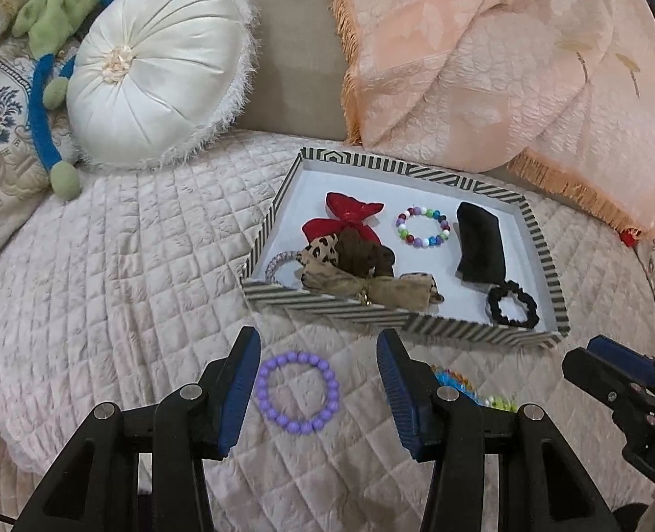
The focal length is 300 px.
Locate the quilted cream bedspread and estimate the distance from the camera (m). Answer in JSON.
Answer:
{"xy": [123, 288], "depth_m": 0.269}

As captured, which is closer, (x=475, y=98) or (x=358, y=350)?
(x=358, y=350)

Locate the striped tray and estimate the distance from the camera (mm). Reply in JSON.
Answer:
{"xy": [400, 320], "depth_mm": 249}

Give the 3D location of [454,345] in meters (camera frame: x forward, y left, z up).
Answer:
(0.258, -0.118, -0.074)

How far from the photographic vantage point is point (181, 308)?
26.4cm

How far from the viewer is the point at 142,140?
363 millimetres

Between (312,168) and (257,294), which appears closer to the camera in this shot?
(257,294)

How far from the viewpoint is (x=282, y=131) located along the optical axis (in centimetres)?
53.3

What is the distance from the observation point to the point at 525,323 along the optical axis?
0.257 metres

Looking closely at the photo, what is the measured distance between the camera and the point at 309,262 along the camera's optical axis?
272 millimetres

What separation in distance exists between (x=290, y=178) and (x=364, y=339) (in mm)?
208

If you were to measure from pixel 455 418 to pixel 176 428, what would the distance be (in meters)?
0.070

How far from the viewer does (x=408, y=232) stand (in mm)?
335

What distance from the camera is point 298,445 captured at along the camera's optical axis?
0.636ft

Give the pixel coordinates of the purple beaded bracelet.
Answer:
(298, 393)

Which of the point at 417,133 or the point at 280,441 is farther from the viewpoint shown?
the point at 417,133

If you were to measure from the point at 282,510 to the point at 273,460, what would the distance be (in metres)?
0.041

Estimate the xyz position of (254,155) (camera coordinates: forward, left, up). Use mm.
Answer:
(443, 113, 174)

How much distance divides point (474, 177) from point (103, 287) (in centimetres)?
55.6

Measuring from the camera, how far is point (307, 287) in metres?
0.267
